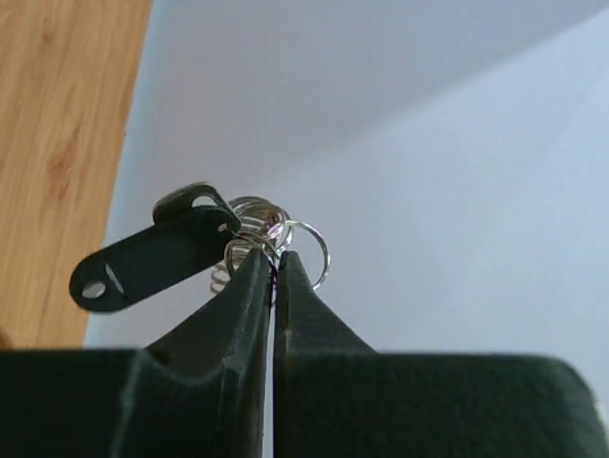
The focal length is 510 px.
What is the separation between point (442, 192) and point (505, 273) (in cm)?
15.5

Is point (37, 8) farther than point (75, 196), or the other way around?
point (75, 196)

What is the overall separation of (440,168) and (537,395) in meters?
0.824

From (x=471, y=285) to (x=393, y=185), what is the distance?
0.193 meters

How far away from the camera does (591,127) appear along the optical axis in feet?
2.694

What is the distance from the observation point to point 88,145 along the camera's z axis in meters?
0.729

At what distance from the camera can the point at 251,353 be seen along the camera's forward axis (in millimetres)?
80

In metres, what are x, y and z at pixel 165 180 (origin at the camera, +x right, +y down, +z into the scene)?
(-0.231, -0.081, 0.845)

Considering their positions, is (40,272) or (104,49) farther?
(104,49)

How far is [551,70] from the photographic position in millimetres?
850

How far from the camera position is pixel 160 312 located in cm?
79.1

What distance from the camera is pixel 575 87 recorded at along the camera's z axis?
839 millimetres

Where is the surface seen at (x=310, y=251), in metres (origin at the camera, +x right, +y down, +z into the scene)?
(0.009, 0.034, 0.799)

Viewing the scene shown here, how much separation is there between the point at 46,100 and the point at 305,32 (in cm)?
46.9

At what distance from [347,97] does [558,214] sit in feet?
1.257

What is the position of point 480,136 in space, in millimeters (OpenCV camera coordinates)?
(287, -151, 831)

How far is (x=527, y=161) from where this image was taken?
0.815 metres

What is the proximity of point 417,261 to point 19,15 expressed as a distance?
2.026 feet

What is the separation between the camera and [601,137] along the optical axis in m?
0.816

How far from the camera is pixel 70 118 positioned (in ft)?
2.215

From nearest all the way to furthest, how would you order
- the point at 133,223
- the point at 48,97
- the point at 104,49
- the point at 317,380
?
the point at 317,380
the point at 48,97
the point at 104,49
the point at 133,223

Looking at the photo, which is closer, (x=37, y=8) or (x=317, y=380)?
(x=317, y=380)

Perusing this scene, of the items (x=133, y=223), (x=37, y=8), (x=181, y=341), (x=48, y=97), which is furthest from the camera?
(x=133, y=223)
